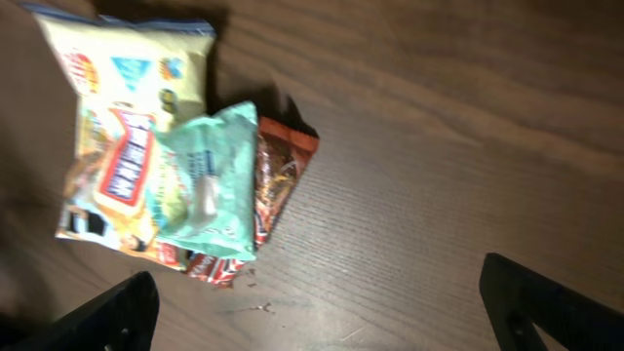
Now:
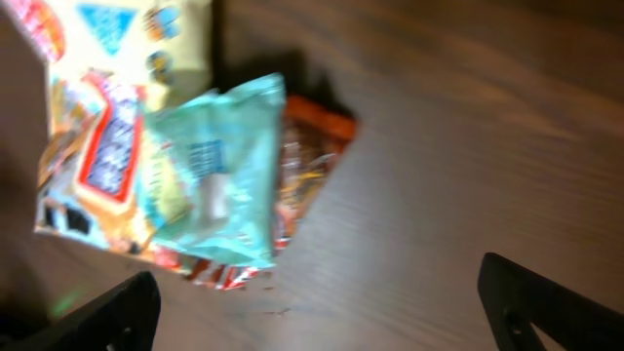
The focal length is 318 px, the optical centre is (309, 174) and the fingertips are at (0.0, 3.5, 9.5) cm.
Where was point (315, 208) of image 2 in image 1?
[288, 209]
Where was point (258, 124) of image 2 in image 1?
[240, 138]
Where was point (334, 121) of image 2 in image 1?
[299, 136]
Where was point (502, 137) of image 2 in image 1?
[426, 145]
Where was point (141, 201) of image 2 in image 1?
[149, 204]
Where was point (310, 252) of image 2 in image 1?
[286, 247]
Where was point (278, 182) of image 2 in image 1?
[256, 184]
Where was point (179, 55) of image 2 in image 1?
[183, 90]
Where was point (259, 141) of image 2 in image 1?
[241, 151]
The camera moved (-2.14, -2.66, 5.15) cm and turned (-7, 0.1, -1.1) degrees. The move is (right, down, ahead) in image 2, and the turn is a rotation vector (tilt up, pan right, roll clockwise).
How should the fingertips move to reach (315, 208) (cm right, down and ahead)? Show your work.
Match in image 1: (288, 209)
Lens distortion: small
Corrected for the turn = (288, 209) rotated by (7, -0.1, 1.1) degrees = (287, 170)
Shift in y = 170 - 208 = -38 px
Pixels from centre = 170 - 174 = -4 px
Depth = (focal length × move down - pixels from centre × move ahead) / shift = (318 × (-2.66) - (-4) × 5.15) / (-38) = (-845.88 - (-20.6)) / (-38) = -825.28 / (-38) = 21.7 cm
Right of the camera = (x - centre x) × depth / focal length = (315 - 309) × 21.7 / 318 = 0.4 cm
Down from the camera = (y - centre y) × depth / focal length = (208 - 174) × 21.7 / 318 = 2.3 cm
Offset = (right, down, depth) - fingertips = (0.4, 2.3, 21.7) - (0.0, 3.5, 9.5) = (0.4, -1.2, 12.2) cm
Between the fingers? no
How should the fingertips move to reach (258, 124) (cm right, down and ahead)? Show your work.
Match in image 1: (240, 138)
Lens distortion: small
Corrected for the turn = (240, 138) rotated by (7, -0.1, 1.1) degrees = (239, 97)
Shift in y = 97 - 124 = -27 px
Pixels from centre = 97 - 174 = -77 px
Depth = (focal length × move down - pixels from centre × move ahead) / shift = (318 × (-2.66) - (-77) × 5.15) / (-27) = (-845.88 - (-396.55)) / (-27) = -449.33 / (-27) = 16.6 cm
Right of the camera = (x - centre x) × depth / focal length = (258 - 309) × 16.6 / 318 = -2.7 cm
Down from the camera = (y - centre y) × depth / focal length = (124 - 174) × 16.6 / 318 = -2.6 cm
Offset = (right, down, depth) - fingertips = (-2.7, -2.6, 16.6) - (0.0, 3.5, 9.5) = (-2.7, -6.1, 7.1) cm
Between the fingers? no
